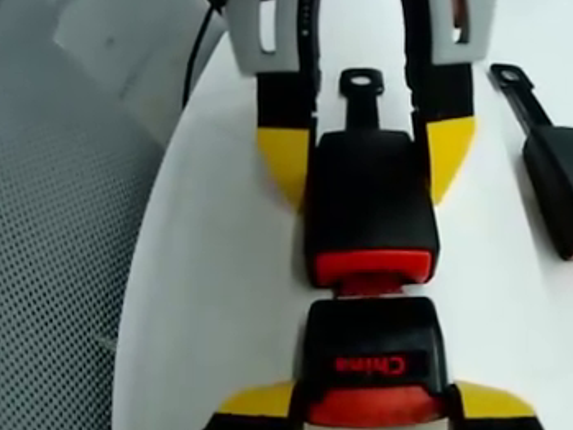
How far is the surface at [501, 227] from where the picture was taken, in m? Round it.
Roughly 0.14 meters
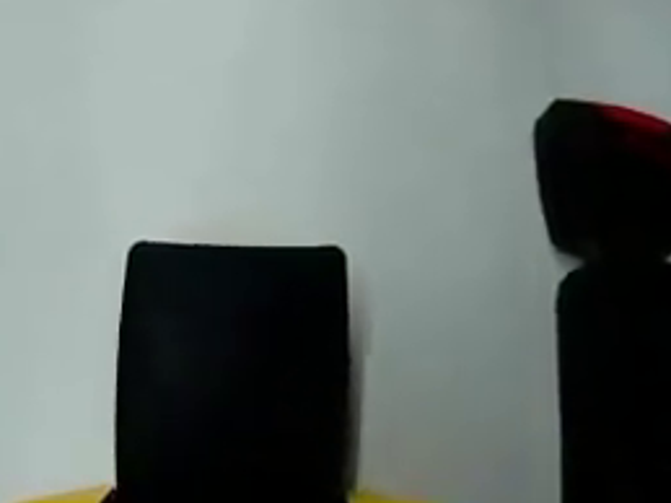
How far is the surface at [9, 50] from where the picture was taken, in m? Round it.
Roughly 0.16 meters
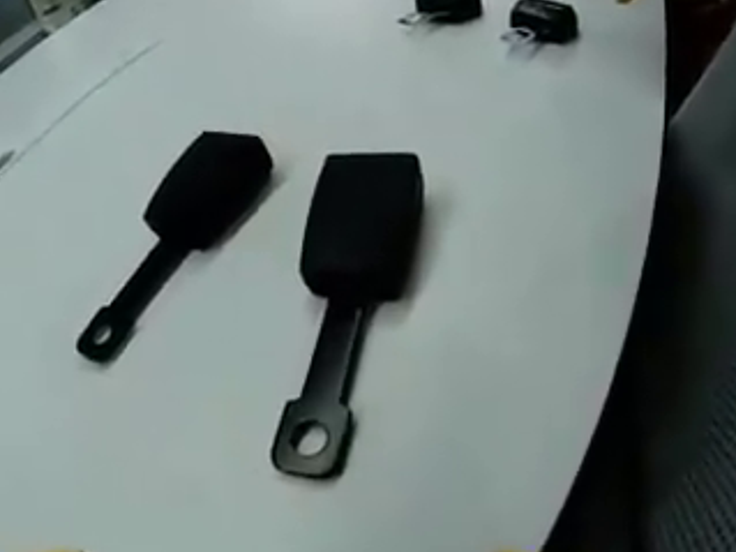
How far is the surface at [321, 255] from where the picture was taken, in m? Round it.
Roughly 0.22 meters
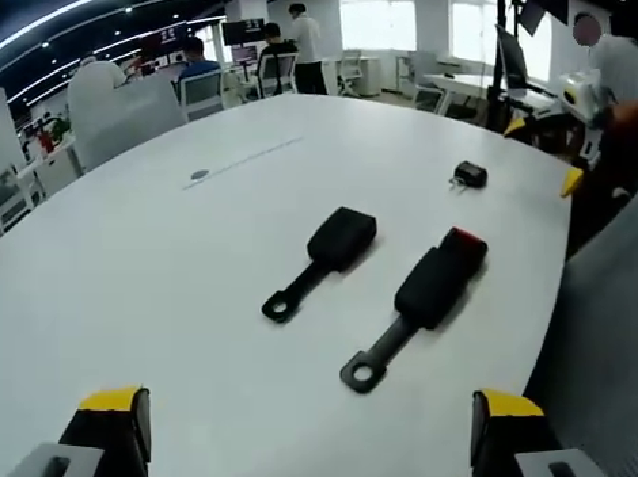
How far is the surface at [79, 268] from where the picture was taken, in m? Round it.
Roughly 0.33 meters
